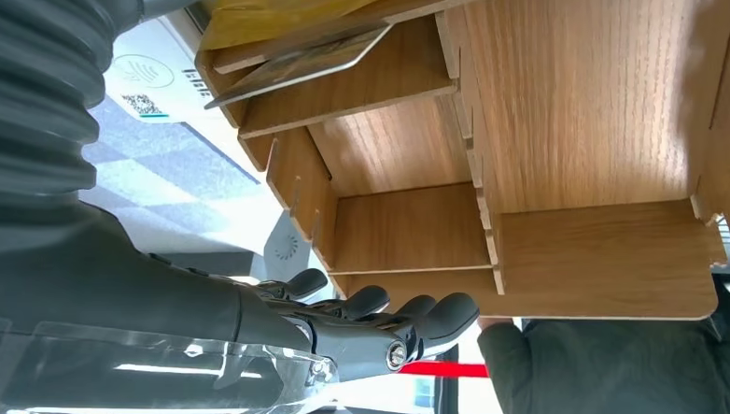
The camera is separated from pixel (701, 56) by 15.8cm.
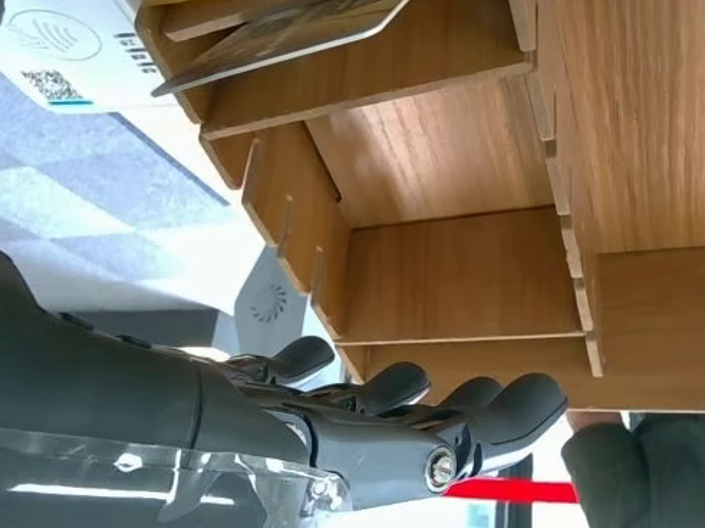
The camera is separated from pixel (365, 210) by 25.2cm.
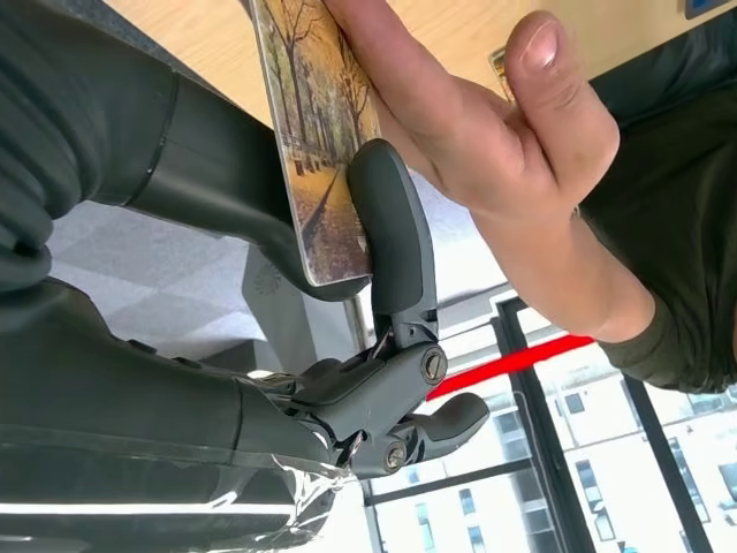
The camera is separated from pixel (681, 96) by 73.1cm.
